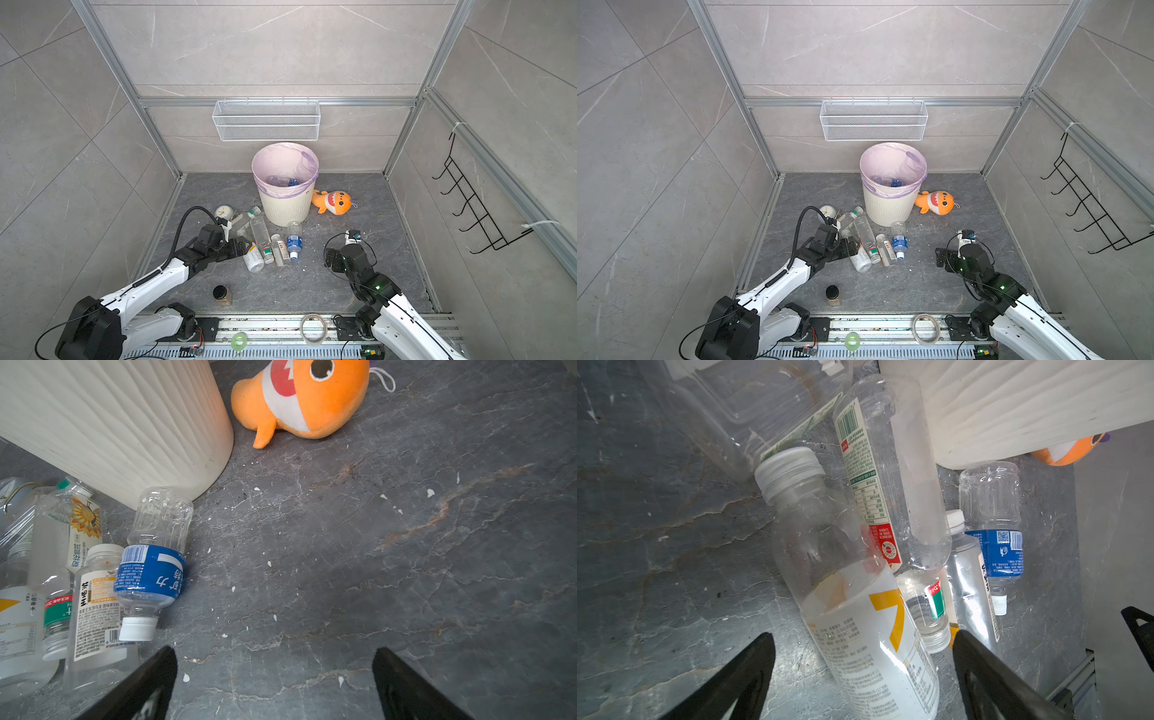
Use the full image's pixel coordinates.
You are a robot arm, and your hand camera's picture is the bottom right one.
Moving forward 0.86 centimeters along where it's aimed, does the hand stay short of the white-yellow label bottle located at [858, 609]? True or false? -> true
